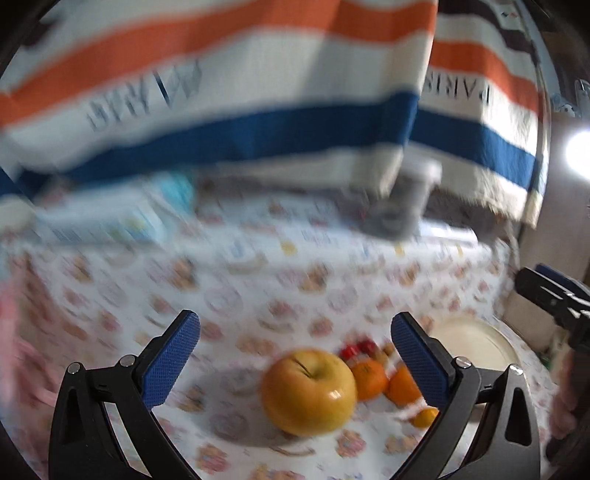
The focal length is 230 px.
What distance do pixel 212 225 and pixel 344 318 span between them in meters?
0.188

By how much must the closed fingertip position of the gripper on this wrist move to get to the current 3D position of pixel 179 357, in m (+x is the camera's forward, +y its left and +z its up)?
(-0.049, 0.050, -0.014)

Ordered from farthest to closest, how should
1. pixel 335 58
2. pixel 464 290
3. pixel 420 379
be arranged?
pixel 464 290, pixel 335 58, pixel 420 379

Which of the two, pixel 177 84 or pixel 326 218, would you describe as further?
pixel 326 218

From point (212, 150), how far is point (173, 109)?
0.057 m

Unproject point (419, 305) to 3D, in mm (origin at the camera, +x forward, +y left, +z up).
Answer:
(295, -188, -89)

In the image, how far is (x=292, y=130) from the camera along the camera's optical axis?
0.205 meters

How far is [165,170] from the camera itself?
0.633 feet

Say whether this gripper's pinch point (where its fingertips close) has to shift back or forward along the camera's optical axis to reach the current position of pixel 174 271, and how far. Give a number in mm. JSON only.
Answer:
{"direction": "forward", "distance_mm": 62}

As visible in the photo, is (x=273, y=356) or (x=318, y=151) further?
(x=273, y=356)

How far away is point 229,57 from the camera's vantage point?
0.454 feet

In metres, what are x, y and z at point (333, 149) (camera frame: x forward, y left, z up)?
(0.237, -0.044, 0.109)

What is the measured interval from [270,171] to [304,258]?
10.6cm

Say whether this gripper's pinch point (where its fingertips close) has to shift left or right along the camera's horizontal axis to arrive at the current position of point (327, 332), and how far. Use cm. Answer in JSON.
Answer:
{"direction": "right", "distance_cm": 4.2}

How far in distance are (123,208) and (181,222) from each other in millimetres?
77

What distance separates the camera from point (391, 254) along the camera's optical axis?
242 millimetres

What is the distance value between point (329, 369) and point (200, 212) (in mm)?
229

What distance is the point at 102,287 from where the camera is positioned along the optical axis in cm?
17.6

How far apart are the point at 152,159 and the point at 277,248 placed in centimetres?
15.3

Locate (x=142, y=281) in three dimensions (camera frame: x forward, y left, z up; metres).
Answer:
(0.187, 0.150, -0.035)

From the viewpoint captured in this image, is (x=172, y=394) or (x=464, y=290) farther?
(x=464, y=290)

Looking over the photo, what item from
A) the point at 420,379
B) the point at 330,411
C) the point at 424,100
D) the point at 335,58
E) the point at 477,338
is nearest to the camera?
the point at 420,379

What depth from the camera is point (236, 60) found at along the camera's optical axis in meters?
0.140

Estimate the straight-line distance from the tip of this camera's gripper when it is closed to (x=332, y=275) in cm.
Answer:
10.9

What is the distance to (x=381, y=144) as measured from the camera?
0.618ft

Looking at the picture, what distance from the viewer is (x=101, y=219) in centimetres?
14.3

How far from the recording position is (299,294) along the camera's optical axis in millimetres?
233
